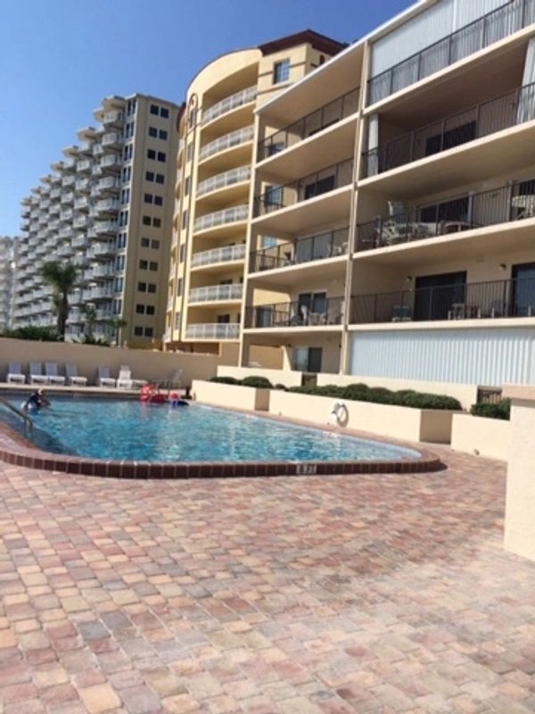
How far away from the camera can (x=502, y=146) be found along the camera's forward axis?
1602 centimetres

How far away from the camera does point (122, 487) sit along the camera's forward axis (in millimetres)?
7320

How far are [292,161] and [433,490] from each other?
818 inches

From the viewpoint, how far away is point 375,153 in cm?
2086

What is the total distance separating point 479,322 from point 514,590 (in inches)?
481

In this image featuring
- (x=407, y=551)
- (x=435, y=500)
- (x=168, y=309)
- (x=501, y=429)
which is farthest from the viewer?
(x=168, y=309)

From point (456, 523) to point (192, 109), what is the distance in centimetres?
4217

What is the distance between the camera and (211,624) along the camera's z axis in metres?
3.78

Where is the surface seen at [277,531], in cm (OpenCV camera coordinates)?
(11, 183, 597)

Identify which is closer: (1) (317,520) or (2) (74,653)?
(2) (74,653)

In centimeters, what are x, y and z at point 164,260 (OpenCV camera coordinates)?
(-1189, -1117, 6569)

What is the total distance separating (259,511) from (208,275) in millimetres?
33617

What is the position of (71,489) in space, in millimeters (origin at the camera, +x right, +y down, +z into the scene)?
(-2398, 1622, 6973)

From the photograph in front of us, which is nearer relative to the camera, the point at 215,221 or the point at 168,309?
the point at 215,221

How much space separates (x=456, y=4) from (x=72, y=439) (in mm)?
17581

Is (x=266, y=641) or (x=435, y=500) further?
(x=435, y=500)

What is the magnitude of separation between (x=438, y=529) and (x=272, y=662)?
3.71 meters

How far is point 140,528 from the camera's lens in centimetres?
566

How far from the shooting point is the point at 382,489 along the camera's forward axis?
8602 millimetres

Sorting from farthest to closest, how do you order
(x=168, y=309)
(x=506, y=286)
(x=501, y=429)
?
(x=168, y=309) → (x=506, y=286) → (x=501, y=429)

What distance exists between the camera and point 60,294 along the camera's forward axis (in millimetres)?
61656

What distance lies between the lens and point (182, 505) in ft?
22.0

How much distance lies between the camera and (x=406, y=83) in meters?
19.8
